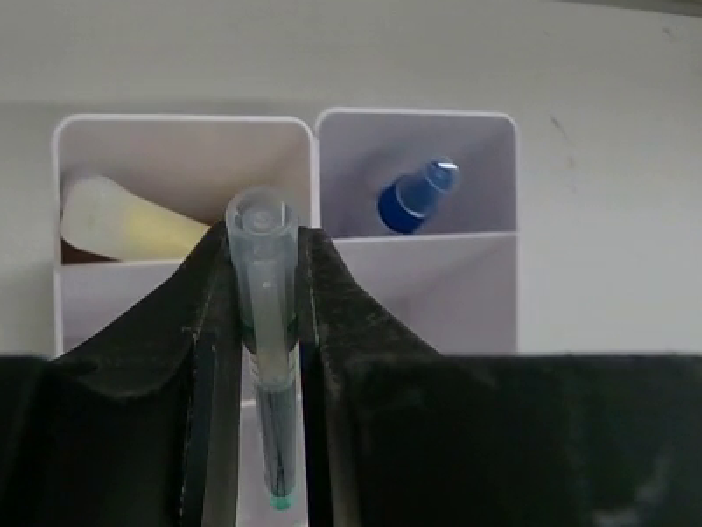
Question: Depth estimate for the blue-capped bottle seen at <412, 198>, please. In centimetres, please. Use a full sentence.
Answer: In camera coordinates, the blue-capped bottle seen at <412, 198> has a depth of 28.9 centimetres.

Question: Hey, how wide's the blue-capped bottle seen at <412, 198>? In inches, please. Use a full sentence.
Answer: In reality, the blue-capped bottle seen at <412, 198> is 0.8 inches wide.

